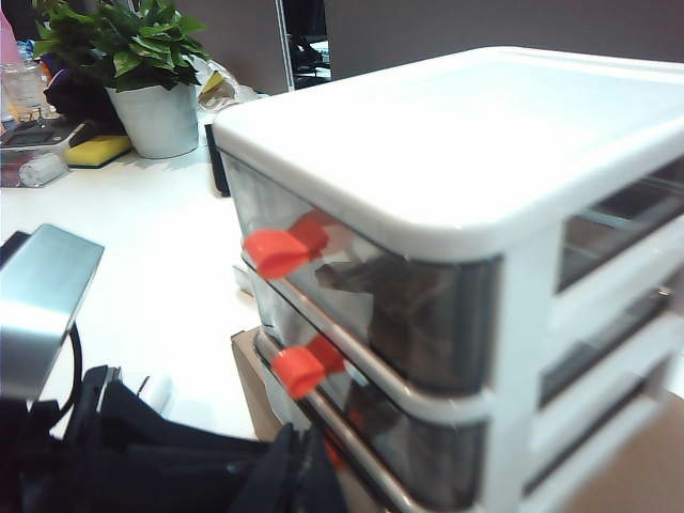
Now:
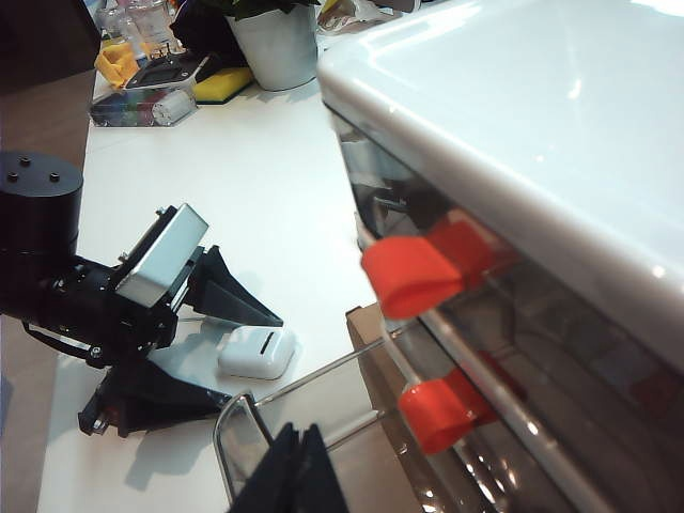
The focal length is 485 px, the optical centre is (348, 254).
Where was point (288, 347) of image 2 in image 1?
[163, 390]
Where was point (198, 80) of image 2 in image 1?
[72, 145]
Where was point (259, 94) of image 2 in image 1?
[137, 161]
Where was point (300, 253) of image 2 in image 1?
[178, 305]
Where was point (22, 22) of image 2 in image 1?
out of view
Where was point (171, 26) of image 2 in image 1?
[45, 92]
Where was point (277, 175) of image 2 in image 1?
[155, 235]
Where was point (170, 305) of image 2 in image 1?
hidden
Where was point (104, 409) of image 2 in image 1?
out of view
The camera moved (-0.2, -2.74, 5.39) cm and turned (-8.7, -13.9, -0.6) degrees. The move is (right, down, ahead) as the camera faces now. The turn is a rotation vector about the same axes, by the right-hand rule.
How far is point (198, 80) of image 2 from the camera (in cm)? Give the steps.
Same point in image 1: (72, 145)
Lens distortion: small
With the camera's turn undone = (72, 145) rotated by (8.7, 13.9, 0.6) degrees = (204, 77)
Disparity in x = 204 - 198 = 6 px, too small to triangulate
Depth by eye ≈ 97.3 cm
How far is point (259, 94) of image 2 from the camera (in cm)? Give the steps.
Same point in image 1: (137, 161)
Lens distortion: small
With the camera's turn undone = (137, 161) rotated by (8.7, 13.9, 0.6) degrees = (262, 90)
Disparity in y = 90 - 94 = -4 px, too small to triangulate
Depth by eye ≈ 92.0 cm
